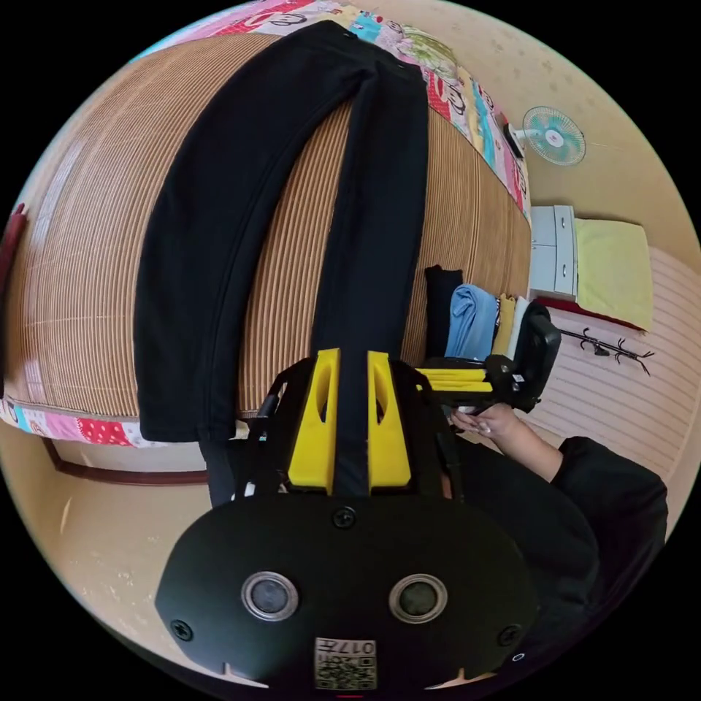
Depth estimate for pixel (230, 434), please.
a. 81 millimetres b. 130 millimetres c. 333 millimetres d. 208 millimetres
d
